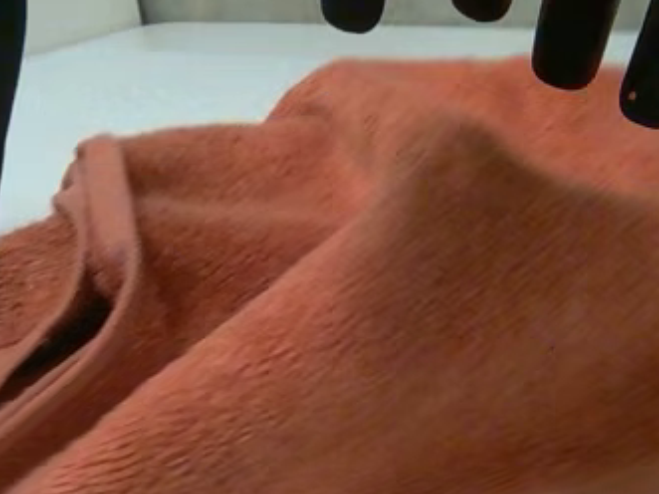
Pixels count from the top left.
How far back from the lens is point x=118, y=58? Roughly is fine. approx. 77 centimeters
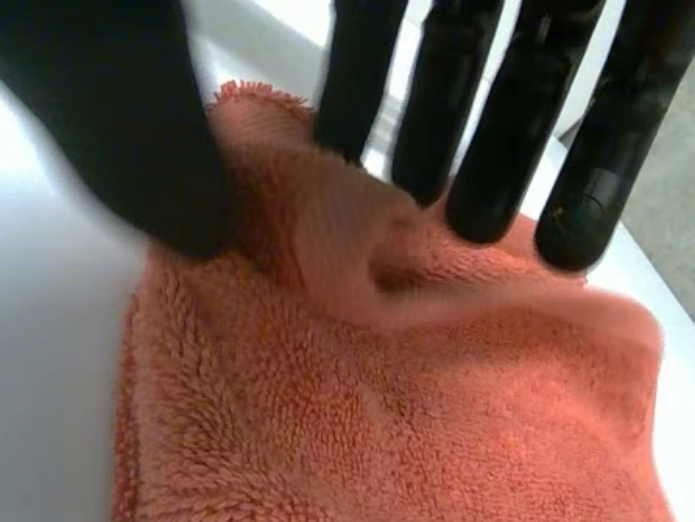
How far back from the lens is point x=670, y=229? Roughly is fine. approx. 69 centimeters
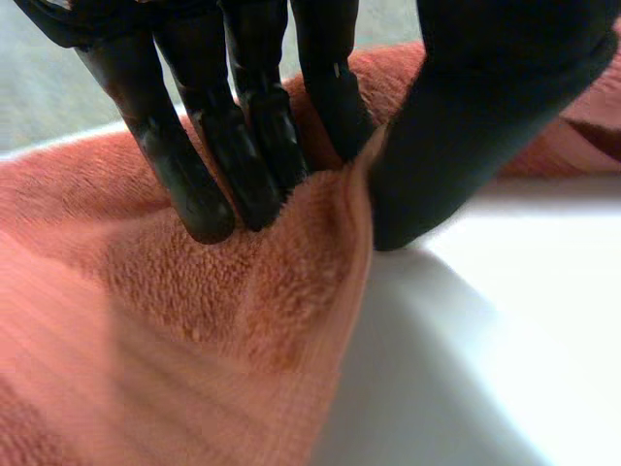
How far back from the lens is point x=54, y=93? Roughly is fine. approx. 55 centimeters
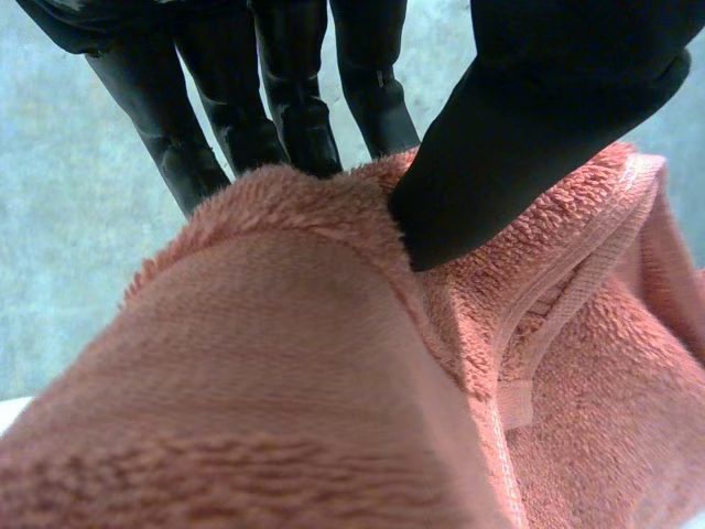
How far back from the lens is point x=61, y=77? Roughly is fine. approx. 61 centimeters
